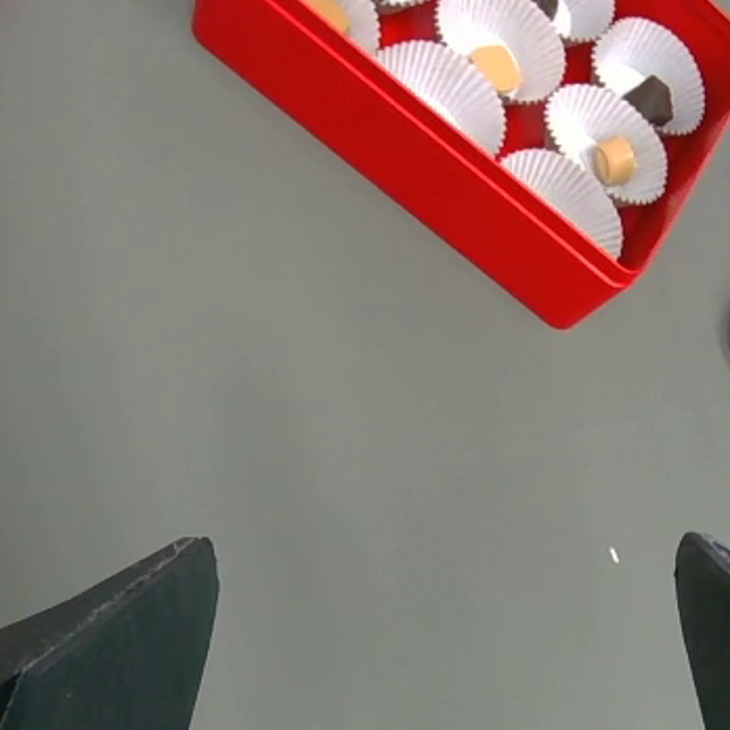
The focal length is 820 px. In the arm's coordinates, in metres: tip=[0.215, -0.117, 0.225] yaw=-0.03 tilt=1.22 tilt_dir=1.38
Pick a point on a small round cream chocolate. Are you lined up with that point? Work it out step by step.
Small round cream chocolate: pixel (491, 59)
Going straight down, the gripper lands at: (249, 643)
Gap right in the picture ~ 0.103 m
Gap up in the picture ~ 0.312 m
Picture right, in the arm's axes = (cos(yaw), sin(yaw)) = (cos(-0.03), sin(-0.03)) = (1.000, -0.030)
Picture up, in the arm's axes = (-sin(yaw), cos(yaw)) = (0.030, 1.000)
Move = gap right * picture right + gap up * picture up = 0.103 * (1.000, -0.030) + 0.312 * (0.030, 1.000) = (0.112, 0.309) m
New position = tip + move = (0.215, -0.117) + (0.112, 0.309) = (0.327, 0.192) m
Length of the move = sqrt(0.112**2 + 0.309**2) = 0.329 m
Lined up (within 0.02 m)? 0.329 >= 0.02, so no
